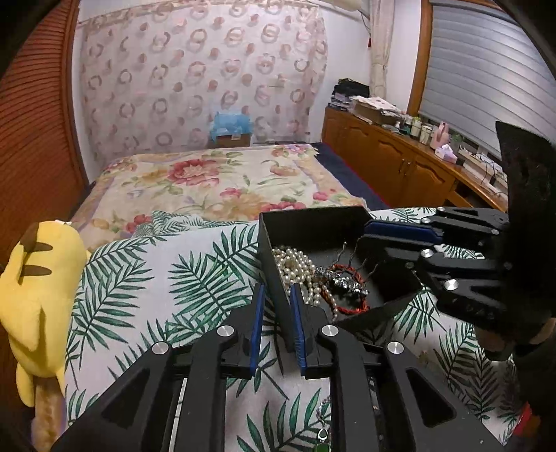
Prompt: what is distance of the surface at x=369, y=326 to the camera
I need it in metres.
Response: 0.184

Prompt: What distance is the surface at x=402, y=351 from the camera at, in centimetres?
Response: 6.1

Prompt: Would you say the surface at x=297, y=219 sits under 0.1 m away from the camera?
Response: no

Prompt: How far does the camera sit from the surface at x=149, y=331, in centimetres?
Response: 16.2

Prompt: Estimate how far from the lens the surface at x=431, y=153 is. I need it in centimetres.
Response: 108.4

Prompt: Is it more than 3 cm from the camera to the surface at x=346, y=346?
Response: yes

